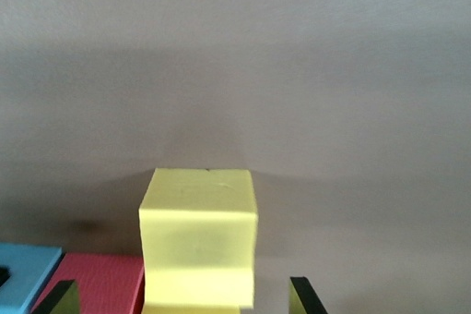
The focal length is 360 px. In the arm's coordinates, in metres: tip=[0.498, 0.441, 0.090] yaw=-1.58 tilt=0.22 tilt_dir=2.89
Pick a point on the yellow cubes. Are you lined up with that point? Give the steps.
Yellow cubes: pixel (199, 235)
Going straight down, the gripper lands at: (189, 253)
Error right in the image: about 0.006 m
Error up in the image: about 0.010 m
Image right, in the arm's axes = (cos(yaw), sin(yaw)) = (cos(-1.58), sin(-1.58)) = (-0.009, -1.000)
Image up, in the arm's axes = (-sin(yaw), cos(yaw)) = (1.000, -0.009)
Move = error right * image right + error up * image up = 0.006 * (-0.009, -1.000) + 0.010 * (1.000, -0.009) = (0.010, -0.006) m
Goal = tip + move = (0.498, 0.441) + (0.010, -0.006) = (0.508, 0.435) m
Length of the move = sqrt(0.010^2 + (-0.006)^2) = 0.012 m
Lined up (within 0.02 m)? 0.012 < 0.02, so yes
